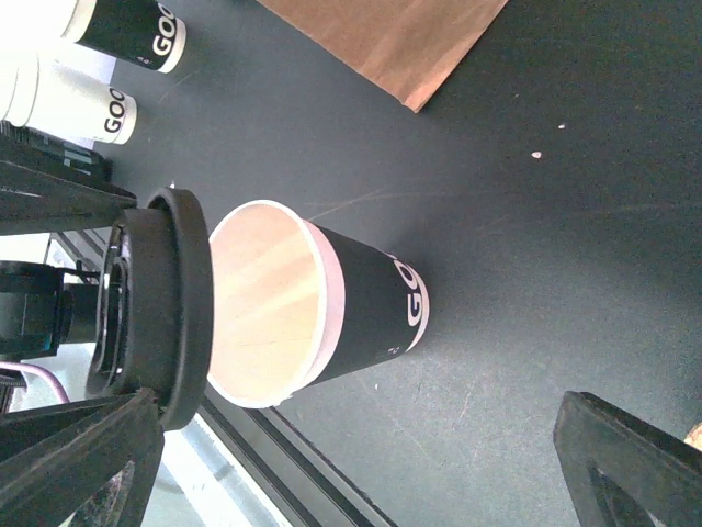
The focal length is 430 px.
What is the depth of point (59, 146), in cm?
51.0
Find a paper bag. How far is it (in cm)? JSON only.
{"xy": [406, 44], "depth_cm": 22.6}
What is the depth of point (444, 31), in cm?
23.2
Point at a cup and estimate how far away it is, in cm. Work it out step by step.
Position in the image: (55, 99)
Edges: (58, 134), (72, 70)
Apparent size = sqrt((72 - 58)**2 + (134 - 70)**2) = 66 px
Actual size ~ 7.3 cm
Distance from the camera = focal length * actual size / apparent size = 430 * 7.3 / 66 = 47.6 cm
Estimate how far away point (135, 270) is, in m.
0.126
